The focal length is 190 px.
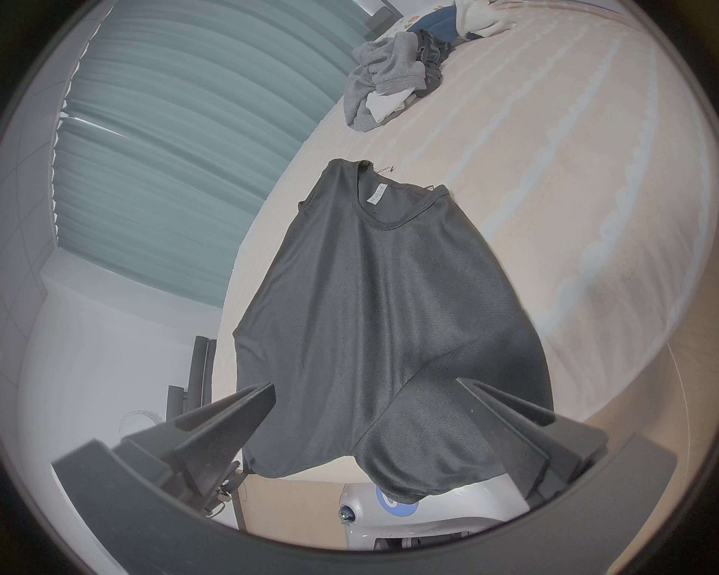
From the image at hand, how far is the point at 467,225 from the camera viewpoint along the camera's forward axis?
0.471ft

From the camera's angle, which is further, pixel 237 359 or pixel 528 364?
pixel 237 359

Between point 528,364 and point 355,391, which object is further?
point 355,391

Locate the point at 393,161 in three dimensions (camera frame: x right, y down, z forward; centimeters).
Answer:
(5.0, -18.6, 25.3)

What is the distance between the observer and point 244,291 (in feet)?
2.26

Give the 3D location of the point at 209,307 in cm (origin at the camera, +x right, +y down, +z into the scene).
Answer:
(-198.3, 27.0, 216.6)

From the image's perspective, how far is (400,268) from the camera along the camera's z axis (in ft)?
0.59

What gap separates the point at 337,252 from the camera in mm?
267

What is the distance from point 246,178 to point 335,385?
1.72 meters

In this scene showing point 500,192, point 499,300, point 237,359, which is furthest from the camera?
point 237,359

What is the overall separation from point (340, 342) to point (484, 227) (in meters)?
0.18

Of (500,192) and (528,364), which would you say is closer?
(528,364)

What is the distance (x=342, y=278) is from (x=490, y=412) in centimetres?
20.6

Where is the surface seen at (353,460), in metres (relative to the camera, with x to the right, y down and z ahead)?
(-0.005, 0.166, 0.147)

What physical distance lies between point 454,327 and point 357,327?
0.10 metres

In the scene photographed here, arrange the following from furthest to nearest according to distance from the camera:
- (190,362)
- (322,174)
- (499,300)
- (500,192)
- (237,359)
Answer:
(190,362)
(237,359)
(322,174)
(500,192)
(499,300)

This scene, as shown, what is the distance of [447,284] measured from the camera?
140 mm

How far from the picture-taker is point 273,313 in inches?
14.60

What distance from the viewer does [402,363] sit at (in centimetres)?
14.5

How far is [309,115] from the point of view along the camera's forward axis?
1.09 m

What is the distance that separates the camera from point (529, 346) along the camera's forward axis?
0.09m

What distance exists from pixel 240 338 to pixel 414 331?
21.91 inches

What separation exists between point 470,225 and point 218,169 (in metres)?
1.80
